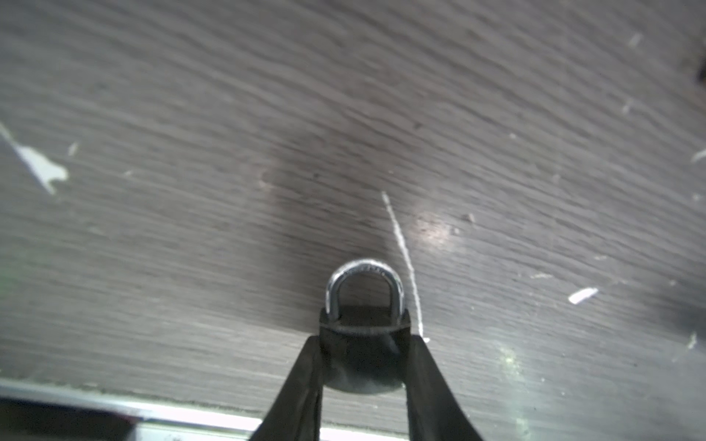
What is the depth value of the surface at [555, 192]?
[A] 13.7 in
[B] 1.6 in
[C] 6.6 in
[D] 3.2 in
D

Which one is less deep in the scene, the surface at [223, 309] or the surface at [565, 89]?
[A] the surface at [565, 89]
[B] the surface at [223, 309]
A

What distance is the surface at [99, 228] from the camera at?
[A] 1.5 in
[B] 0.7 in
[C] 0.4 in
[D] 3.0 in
D

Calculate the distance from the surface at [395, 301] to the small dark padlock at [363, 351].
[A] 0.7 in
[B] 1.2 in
A

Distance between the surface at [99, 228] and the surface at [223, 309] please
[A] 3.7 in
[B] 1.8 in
B

